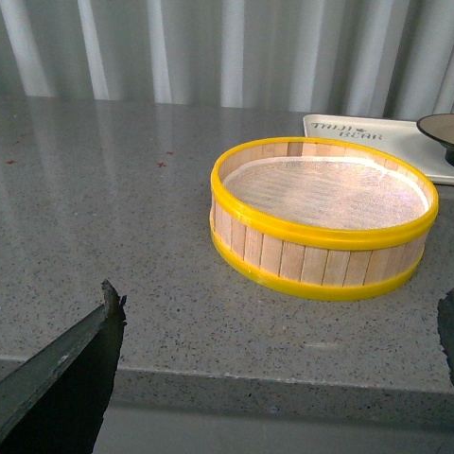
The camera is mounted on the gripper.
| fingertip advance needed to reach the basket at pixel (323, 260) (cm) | 16.6 |
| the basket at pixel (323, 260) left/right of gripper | right |
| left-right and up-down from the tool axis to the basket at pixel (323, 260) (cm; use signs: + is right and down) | [5.3, 9.6] |
